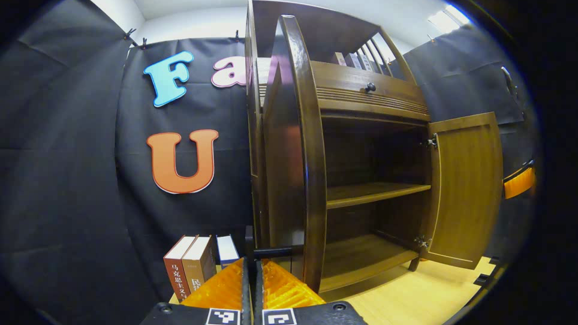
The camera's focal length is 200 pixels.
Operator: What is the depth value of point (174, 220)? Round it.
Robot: 26 in
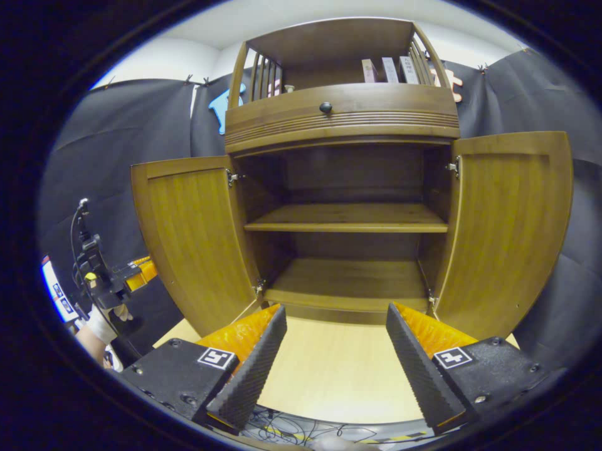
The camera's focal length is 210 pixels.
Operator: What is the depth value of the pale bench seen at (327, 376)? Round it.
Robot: 14 in
